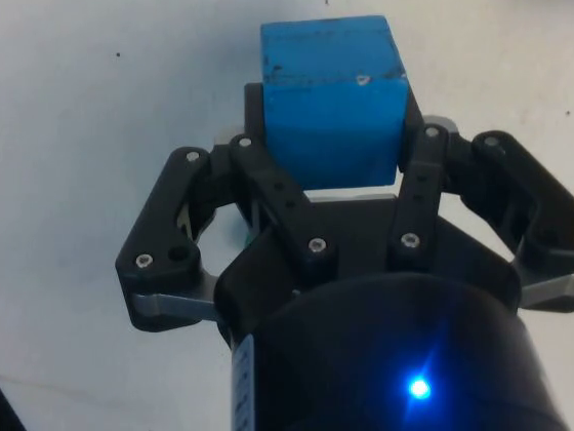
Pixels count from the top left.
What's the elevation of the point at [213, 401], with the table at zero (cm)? 0.0 centimetres
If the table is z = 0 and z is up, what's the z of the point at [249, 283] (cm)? 21.3 centimetres
